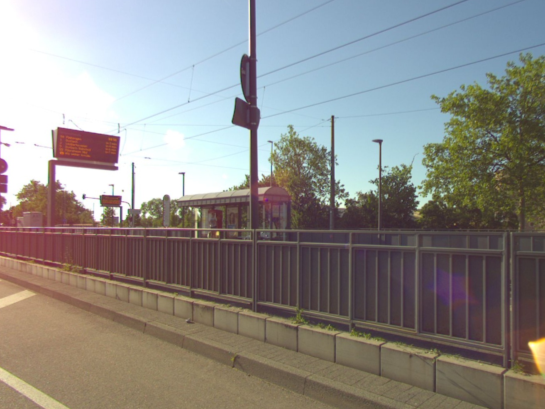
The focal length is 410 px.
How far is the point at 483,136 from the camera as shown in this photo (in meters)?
25.2

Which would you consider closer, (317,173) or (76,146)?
(76,146)

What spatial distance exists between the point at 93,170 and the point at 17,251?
345 cm

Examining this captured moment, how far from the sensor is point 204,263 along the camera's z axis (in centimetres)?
569

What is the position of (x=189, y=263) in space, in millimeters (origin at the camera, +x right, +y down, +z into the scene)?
(-1160, 819, 5939)

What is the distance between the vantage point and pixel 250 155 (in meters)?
5.29

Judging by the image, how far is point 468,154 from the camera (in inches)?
1092

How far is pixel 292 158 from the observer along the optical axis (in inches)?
1587

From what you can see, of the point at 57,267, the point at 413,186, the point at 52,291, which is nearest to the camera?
the point at 52,291

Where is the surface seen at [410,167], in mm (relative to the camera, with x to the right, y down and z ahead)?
(11509, -3038, 33761)

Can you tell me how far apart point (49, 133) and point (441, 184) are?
2443cm

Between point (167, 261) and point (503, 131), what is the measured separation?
89.3 ft

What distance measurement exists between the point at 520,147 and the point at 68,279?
2498cm

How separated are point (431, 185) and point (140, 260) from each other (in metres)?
25.5

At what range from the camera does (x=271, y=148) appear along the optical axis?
43.7 meters

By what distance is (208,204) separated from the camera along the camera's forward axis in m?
23.7

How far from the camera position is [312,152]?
39.7m

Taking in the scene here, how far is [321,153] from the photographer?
1666 inches

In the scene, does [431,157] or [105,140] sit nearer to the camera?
[105,140]

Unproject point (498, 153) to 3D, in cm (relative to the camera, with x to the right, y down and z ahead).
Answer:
(1437, -317, 2530)

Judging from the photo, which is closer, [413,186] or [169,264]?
[169,264]

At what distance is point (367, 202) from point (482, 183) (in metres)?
19.8

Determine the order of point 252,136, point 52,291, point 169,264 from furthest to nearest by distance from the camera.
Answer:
point 52,291 > point 169,264 > point 252,136
